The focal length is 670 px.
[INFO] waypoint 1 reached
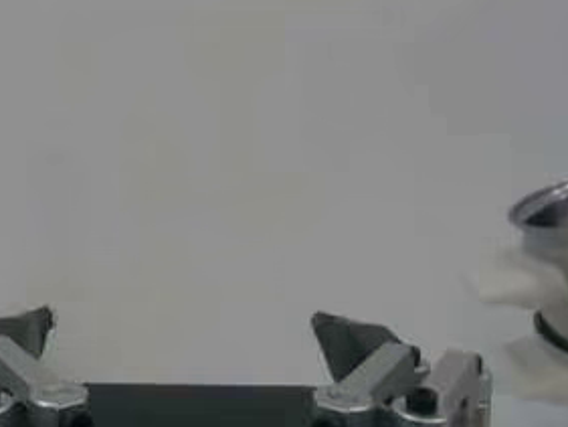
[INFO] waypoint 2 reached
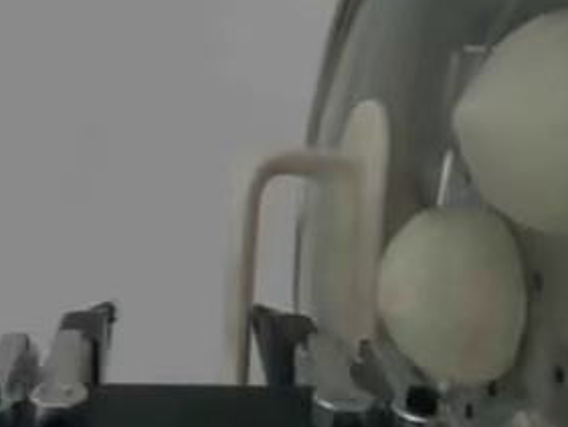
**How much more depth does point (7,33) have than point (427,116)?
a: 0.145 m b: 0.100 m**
a

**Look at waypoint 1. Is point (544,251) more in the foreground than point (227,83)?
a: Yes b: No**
a

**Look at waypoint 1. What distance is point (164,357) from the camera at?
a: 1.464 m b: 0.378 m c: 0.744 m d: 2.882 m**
c

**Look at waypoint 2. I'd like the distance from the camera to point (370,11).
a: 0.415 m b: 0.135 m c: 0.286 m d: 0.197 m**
c

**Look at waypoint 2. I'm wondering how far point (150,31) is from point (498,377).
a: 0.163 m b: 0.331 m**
b

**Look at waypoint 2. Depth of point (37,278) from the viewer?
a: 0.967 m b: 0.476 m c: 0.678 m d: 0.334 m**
b

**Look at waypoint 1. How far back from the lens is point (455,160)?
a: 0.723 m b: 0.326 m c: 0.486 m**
a

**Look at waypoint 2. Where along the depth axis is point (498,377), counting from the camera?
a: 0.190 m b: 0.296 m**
b

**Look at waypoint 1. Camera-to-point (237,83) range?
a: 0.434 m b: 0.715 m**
b

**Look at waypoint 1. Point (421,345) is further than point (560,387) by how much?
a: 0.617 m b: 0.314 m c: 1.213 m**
b

